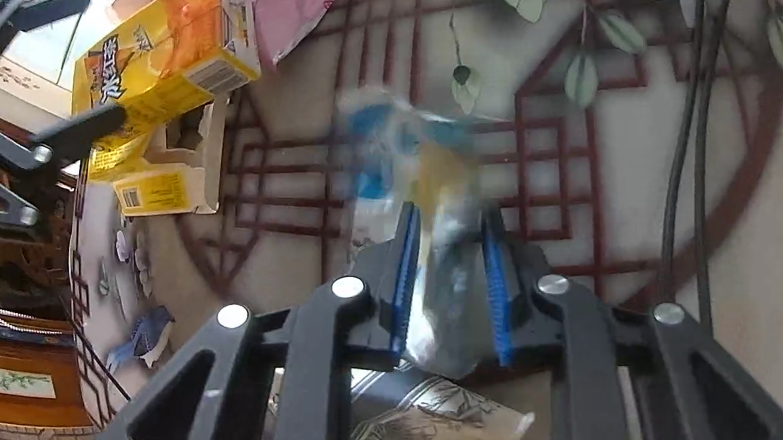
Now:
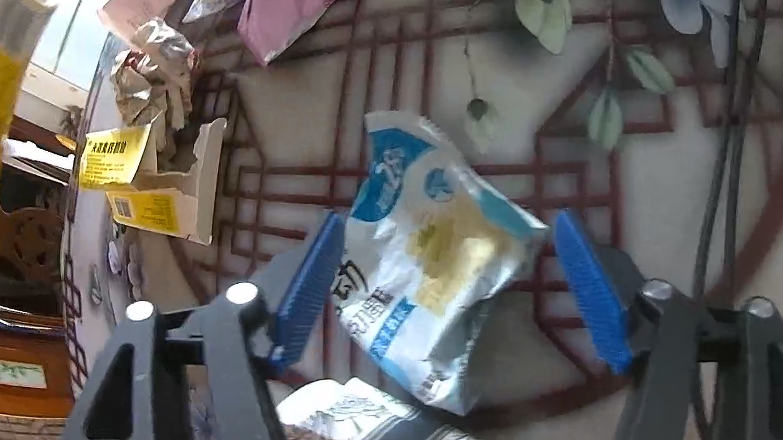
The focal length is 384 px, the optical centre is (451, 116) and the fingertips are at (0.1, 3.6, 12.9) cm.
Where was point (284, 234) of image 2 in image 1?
[286, 203]
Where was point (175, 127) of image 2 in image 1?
[181, 112]
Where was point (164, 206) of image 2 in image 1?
[172, 183]
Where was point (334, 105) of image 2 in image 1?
[331, 80]
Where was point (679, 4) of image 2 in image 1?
out of view
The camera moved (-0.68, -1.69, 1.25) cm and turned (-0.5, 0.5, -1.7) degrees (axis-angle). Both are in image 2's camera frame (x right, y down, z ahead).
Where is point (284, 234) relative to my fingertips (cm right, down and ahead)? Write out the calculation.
Same point in image 1: (286, 203)
Lens distortion: too large to triangulate
Estimated depth ≈ 16.6 cm
Right of the camera ≈ -8.1 cm
Down from the camera ≈ 5.7 cm
Offset = (right, down, depth) - fingertips = (-8.1, 5.7, 16.6) - (0.1, 3.6, 12.9) = (-8.2, 2.1, 3.7) cm
If I closed now, would that point be between the fingertips? no
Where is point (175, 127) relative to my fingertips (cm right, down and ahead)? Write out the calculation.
Same point in image 1: (181, 112)
Lens distortion: too large to triangulate
Estimated depth ≈ 18.8 cm
Right of the camera ≈ -16.7 cm
Down from the camera ≈ 0.7 cm
Offset = (right, down, depth) - fingertips = (-16.7, 0.7, 18.8) - (0.1, 3.6, 12.9) = (-16.8, -2.9, 5.9) cm
If I closed now, would that point be between the fingertips? no
